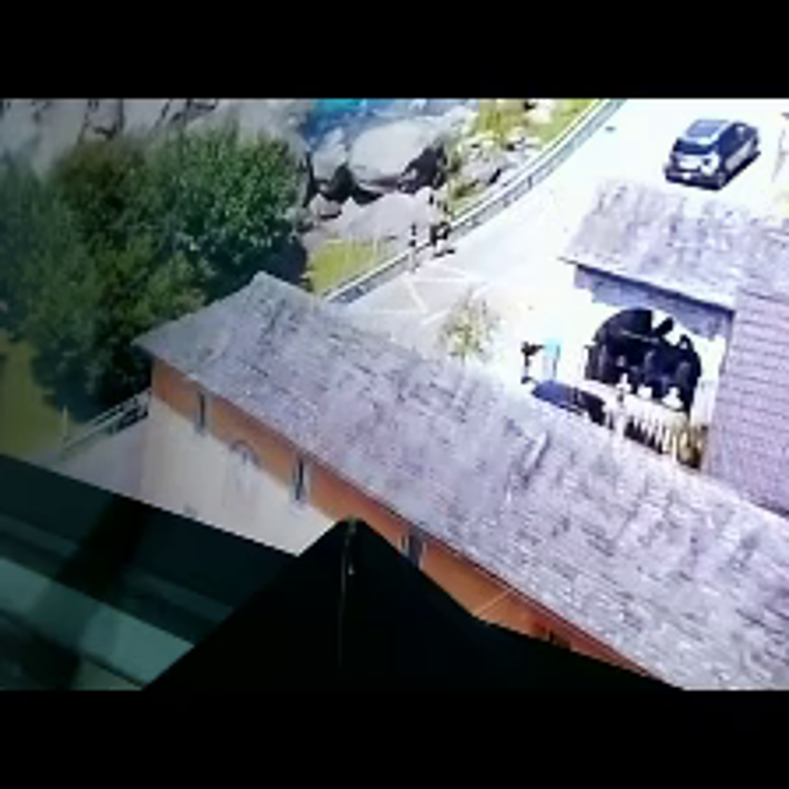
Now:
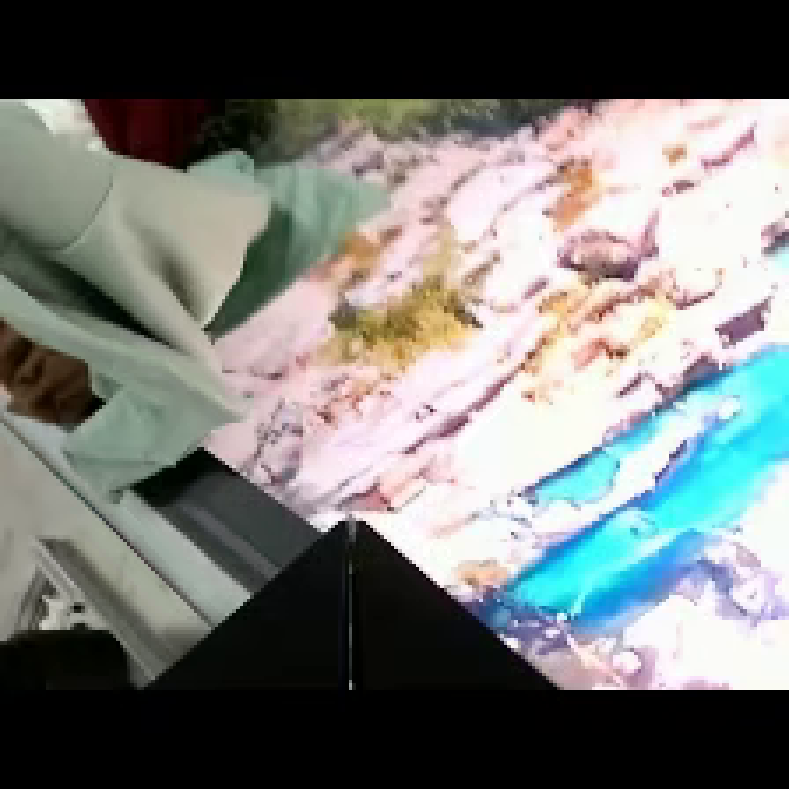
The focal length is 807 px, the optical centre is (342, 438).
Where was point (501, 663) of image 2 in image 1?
on the gripper
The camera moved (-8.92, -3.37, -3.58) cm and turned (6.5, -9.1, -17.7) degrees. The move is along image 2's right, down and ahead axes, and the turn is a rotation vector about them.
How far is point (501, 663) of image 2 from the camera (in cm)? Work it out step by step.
In image 1: it moves with the camera, so can't triangulate
Estimated depth: about 14.6 cm
